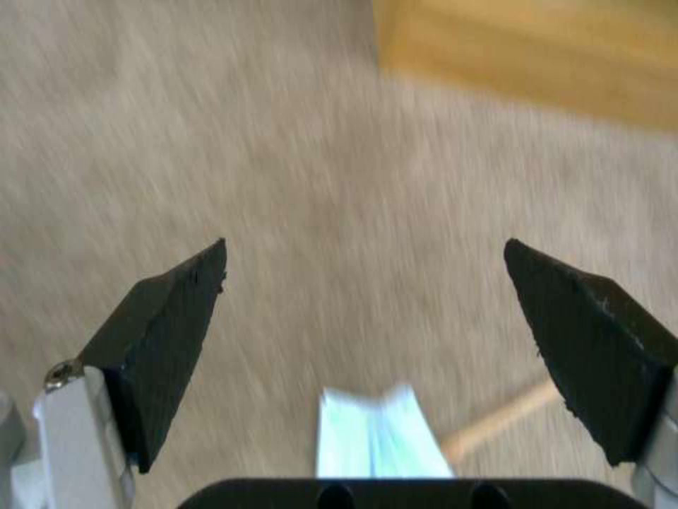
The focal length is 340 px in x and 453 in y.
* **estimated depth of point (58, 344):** 24.1 cm.
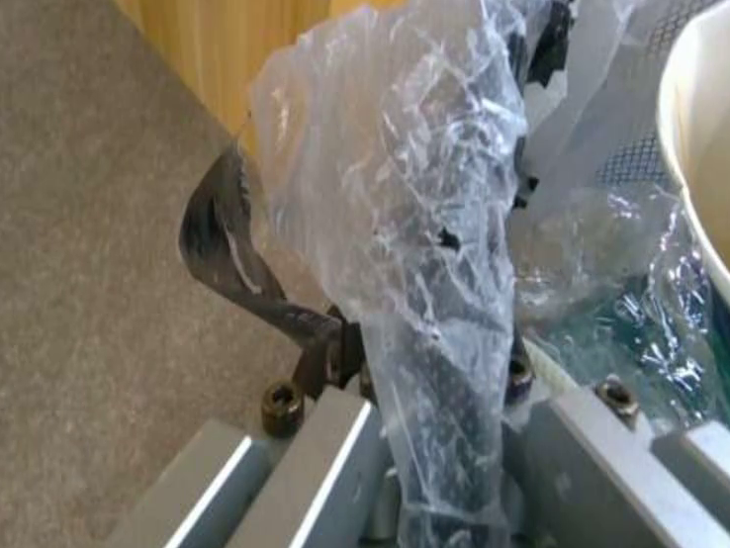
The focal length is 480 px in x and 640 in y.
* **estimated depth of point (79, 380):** 37.3 cm.
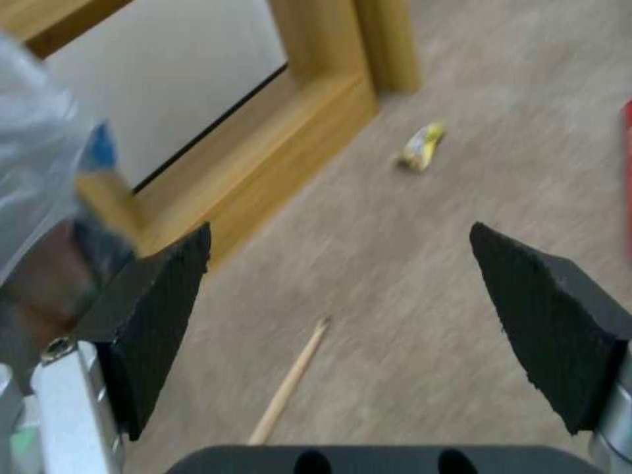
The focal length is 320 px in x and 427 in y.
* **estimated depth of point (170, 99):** 107.7 cm.
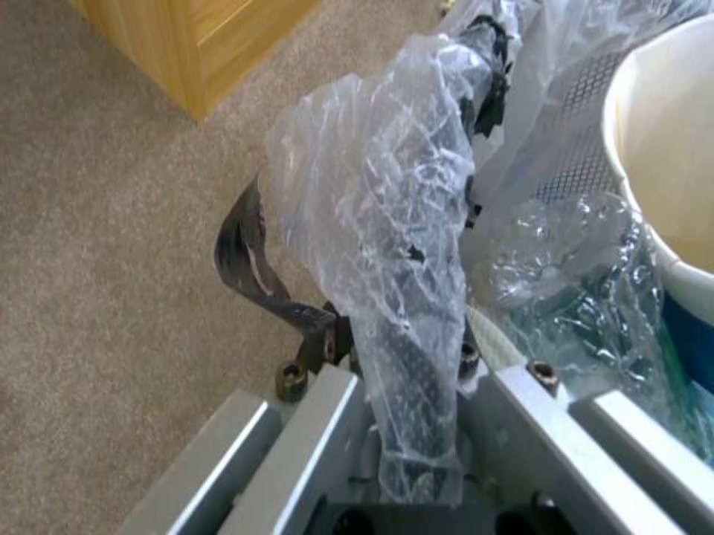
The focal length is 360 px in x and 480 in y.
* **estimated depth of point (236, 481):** 7.5 cm.
